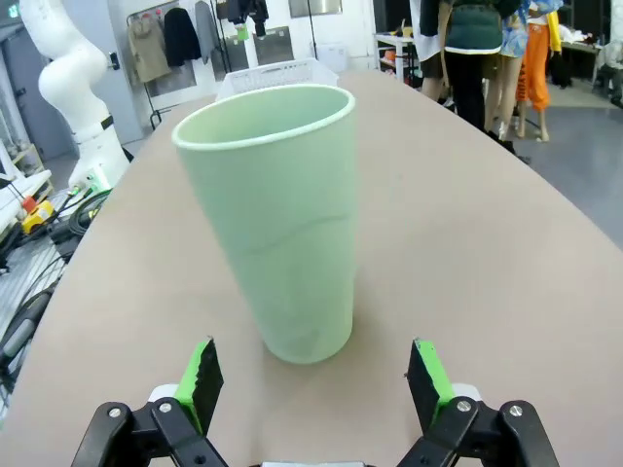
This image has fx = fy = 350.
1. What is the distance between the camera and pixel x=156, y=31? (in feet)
9.9
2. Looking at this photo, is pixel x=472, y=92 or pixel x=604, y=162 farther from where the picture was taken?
pixel x=604, y=162
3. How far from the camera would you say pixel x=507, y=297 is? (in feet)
0.8
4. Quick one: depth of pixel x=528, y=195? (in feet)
1.1
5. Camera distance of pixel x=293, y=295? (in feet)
0.6
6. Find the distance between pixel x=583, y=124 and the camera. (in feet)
8.5
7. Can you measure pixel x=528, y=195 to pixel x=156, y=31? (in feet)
12.9
